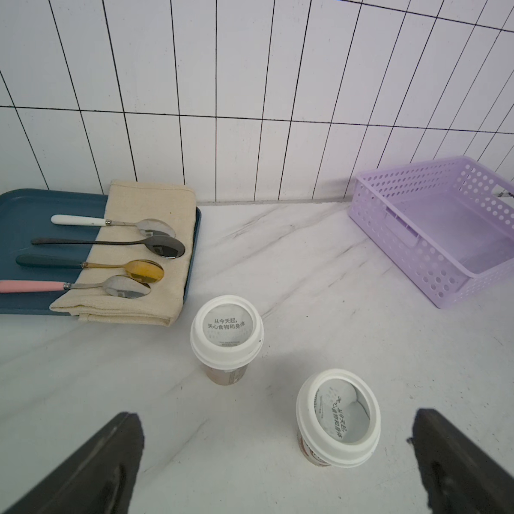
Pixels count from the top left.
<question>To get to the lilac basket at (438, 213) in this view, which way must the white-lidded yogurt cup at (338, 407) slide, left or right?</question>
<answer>right</answer>
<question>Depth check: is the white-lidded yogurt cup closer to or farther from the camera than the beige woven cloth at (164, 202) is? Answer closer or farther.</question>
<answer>closer</answer>
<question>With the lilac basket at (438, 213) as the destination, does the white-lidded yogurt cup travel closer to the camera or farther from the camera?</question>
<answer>farther</answer>
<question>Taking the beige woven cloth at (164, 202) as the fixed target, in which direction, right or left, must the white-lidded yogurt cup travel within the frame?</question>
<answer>left</answer>
